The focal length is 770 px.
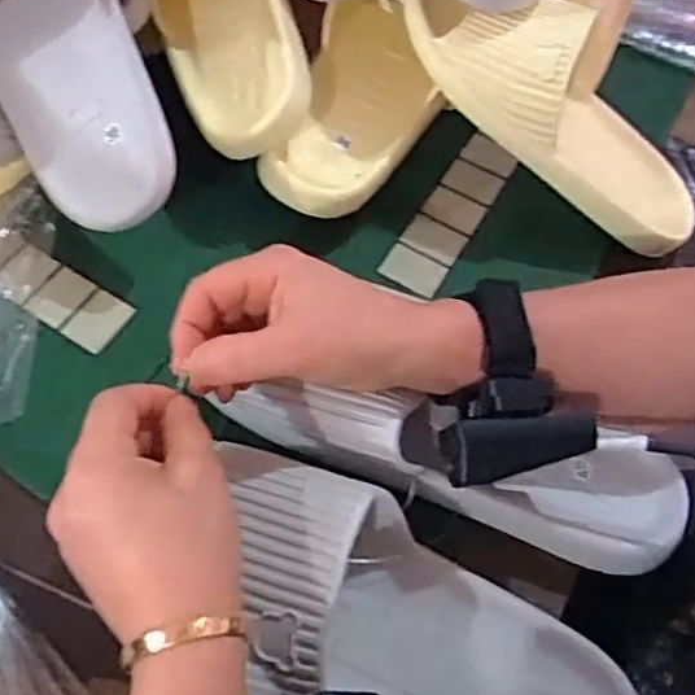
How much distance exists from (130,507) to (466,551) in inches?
7.92

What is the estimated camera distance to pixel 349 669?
0.38m

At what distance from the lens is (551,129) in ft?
1.58

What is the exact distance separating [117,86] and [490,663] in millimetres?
371

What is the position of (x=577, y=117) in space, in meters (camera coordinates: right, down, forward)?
(0.158, -0.159, 0.532)

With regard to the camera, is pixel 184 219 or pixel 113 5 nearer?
pixel 113 5

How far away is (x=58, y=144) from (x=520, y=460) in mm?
321

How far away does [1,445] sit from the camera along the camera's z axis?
0.42 m

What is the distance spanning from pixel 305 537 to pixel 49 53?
0.32m

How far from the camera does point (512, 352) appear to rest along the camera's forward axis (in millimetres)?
389

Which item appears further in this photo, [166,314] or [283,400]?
[166,314]

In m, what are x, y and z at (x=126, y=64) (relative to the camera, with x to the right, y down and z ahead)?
(-0.132, -0.169, 0.437)

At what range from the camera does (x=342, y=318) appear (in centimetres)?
36.6

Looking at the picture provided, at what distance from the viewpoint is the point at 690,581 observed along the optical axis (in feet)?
1.53

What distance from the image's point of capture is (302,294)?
0.37 meters

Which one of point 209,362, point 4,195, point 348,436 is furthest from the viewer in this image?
point 4,195

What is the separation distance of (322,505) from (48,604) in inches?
6.11

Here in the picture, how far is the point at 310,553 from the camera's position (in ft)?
1.17

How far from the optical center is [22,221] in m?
0.49

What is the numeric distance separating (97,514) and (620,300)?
280 millimetres

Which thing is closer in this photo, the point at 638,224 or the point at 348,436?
the point at 348,436

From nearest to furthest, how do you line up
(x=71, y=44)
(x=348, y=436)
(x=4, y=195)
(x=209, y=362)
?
(x=209, y=362), (x=348, y=436), (x=71, y=44), (x=4, y=195)

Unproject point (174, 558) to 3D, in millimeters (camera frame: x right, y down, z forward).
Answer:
(-67, 80, 300)
